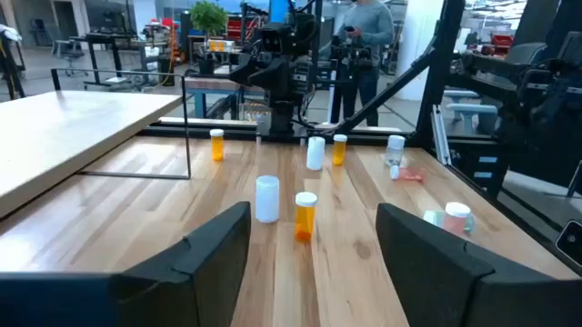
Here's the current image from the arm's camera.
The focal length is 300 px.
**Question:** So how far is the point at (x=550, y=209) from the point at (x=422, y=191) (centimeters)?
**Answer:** roughly 234.2 cm

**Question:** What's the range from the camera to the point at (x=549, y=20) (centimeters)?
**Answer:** roughly 235.1 cm

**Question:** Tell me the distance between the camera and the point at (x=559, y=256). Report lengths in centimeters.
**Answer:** roughly 36.8 cm

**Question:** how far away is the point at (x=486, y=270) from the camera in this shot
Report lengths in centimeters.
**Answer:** roughly 6.1 cm

